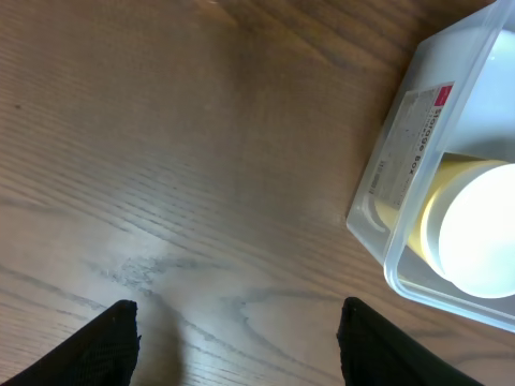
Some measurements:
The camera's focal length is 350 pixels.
Q: How far ahead of the fingertips, in the direction they point, is the container @ (400, 171)?
A: About 13.7 centimetres
Q: How far is the yellow cup @ (491, 227) beyond where the jaws currently end, along the gripper axis?
A: About 9.4 centimetres
Q: left or right of the gripper, the container @ (400, 171)?
A: Right
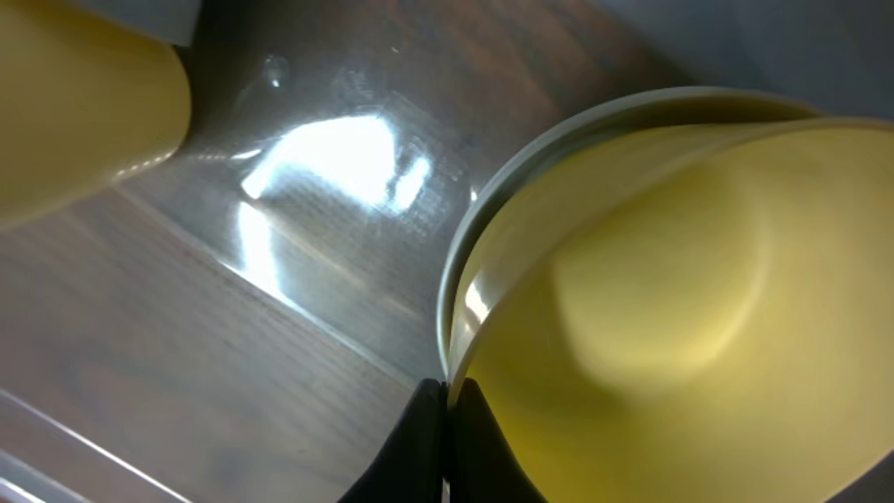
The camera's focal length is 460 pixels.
Q: How far ahead of the fingertips, in the direction they point, is the yellow cup @ (84, 113)?
A: About 4.7 centimetres
Q: How far is the yellow bowl @ (671, 280) beyond where the jaws currently end, along the gripper axis?
A: About 6.7 centimetres
Q: left or right of the gripper, the yellow cup @ (84, 113)?
A: Left
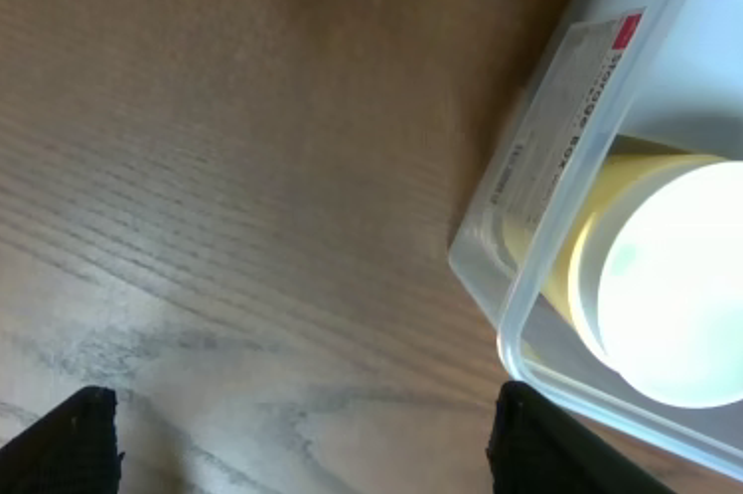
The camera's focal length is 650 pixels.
Q: How far ahead of the fingertips, in the direction they point, is the yellow cup @ (712, 278)?
A: About 9.4 centimetres
Q: How far is the white cup @ (712, 20) beyond where the jaws currently end, along the gripper axis?
A: About 14.8 centimetres
Q: left or right of the gripper, the yellow cup @ (712, 278)?
A: Right
